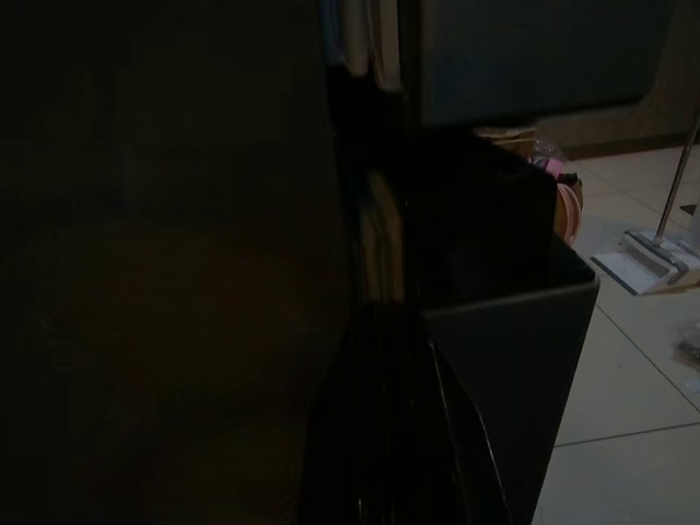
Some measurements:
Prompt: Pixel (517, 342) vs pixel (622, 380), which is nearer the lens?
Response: Pixel (517, 342)

